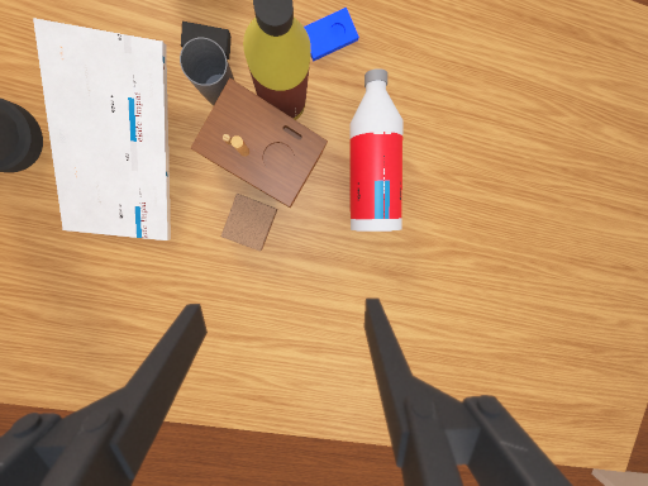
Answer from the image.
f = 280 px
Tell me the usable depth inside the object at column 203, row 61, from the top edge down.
2.8in

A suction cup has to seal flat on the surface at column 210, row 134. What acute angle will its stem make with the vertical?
0°

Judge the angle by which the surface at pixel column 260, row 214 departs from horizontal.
0°

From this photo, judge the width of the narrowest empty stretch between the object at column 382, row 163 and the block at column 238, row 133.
1.4in

